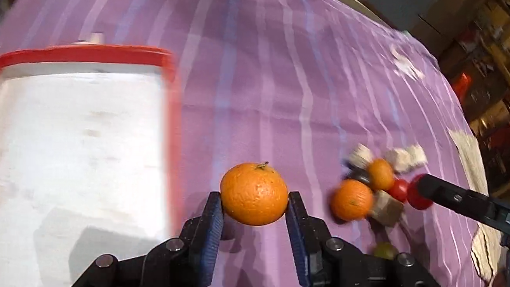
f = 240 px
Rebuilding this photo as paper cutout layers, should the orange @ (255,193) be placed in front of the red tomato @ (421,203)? yes
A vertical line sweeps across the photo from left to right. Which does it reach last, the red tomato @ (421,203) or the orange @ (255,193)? the red tomato
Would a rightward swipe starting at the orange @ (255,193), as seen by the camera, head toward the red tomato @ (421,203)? yes
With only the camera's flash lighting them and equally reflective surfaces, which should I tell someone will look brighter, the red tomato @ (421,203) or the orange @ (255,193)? the orange
